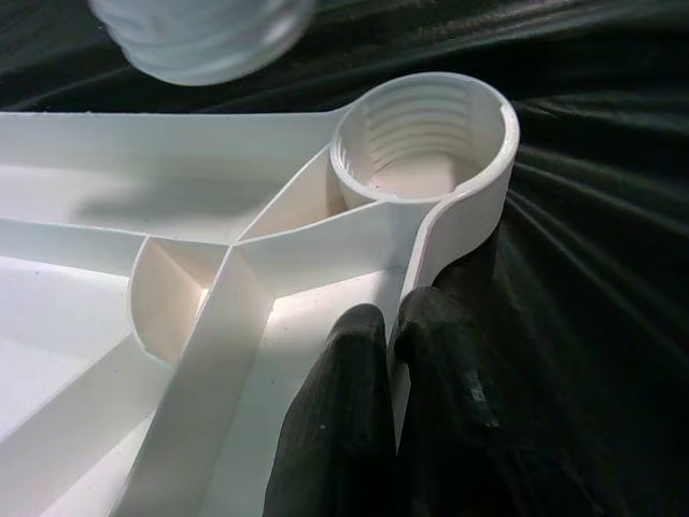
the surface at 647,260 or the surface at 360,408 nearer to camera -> It looks like the surface at 360,408 is nearer.
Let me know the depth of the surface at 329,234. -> The camera is 128 mm from the surface at 329,234.
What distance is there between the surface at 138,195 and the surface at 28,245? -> About 47 mm, straight-line.
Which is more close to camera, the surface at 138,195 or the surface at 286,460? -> I'd say the surface at 286,460.
